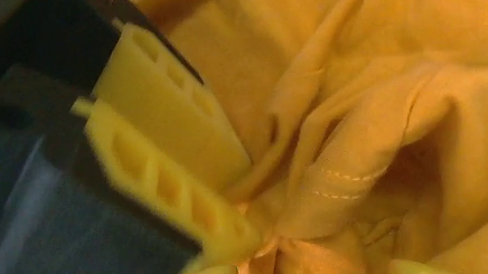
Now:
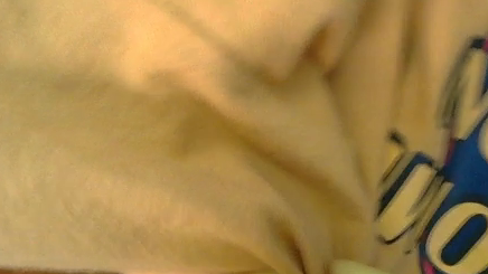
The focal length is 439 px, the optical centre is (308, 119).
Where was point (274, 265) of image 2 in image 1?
moved
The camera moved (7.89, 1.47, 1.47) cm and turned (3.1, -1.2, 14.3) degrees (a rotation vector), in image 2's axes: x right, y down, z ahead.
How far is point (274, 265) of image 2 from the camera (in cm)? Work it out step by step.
Same point in image 1: it moved, so can't triangulate
Depth by eye: about 8.7 cm
